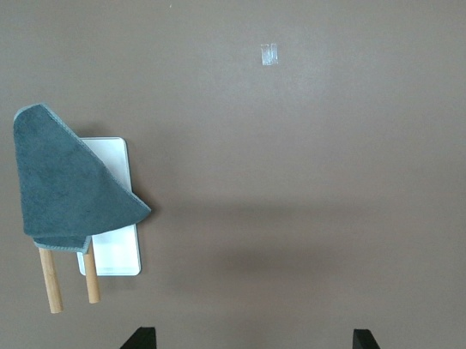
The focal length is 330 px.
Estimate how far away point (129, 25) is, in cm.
49.8
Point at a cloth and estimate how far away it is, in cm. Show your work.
Position in the image: (73, 201)
Edges: (23, 222), (93, 153)
Size in pixels = √((93 − 23)² + (222 − 153)²) = 98 px
True size ≈ 12.3 cm
Depth = focal length × true size ÷ size in pixels = 330 × 12.3 ÷ 98 = 41.4 cm
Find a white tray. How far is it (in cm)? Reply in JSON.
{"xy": [117, 246], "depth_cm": 57.6}
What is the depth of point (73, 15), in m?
0.49
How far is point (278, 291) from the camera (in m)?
0.60
